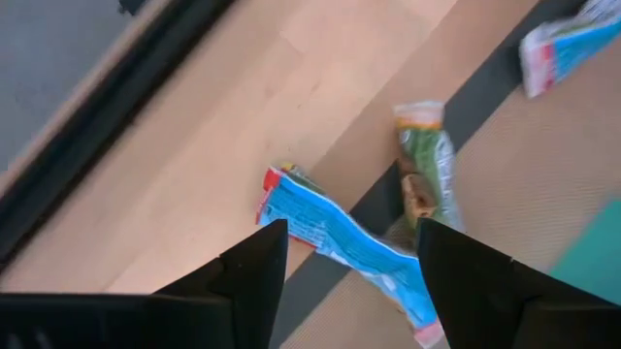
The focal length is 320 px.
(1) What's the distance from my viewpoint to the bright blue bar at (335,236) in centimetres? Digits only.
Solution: 17.9
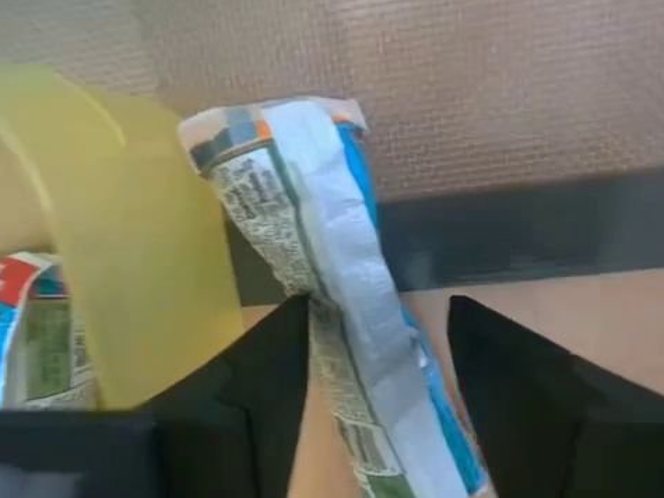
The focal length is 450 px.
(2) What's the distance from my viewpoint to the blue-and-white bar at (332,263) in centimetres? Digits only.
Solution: 9.3
